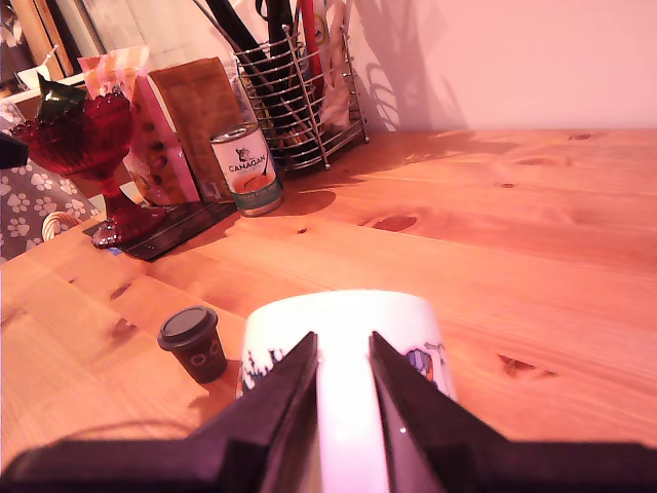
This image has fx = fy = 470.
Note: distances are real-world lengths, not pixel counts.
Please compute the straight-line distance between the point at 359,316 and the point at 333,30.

around 495 mm

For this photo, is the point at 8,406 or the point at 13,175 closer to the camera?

the point at 8,406

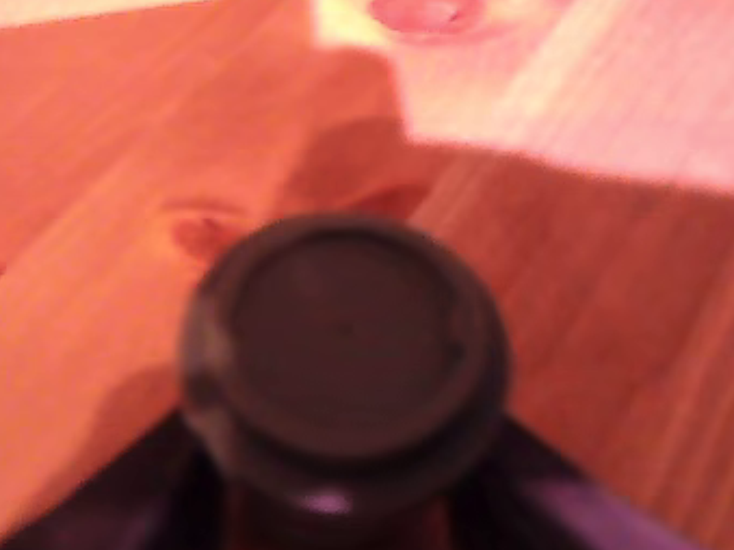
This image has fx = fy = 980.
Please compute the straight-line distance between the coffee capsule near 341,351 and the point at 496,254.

around 67 mm

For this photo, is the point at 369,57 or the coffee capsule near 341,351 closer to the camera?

the coffee capsule near 341,351

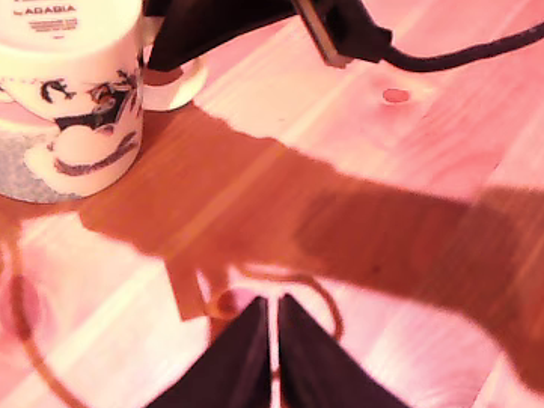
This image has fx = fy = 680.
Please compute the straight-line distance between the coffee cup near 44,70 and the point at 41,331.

around 101 mm

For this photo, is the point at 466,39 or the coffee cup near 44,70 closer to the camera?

the coffee cup near 44,70

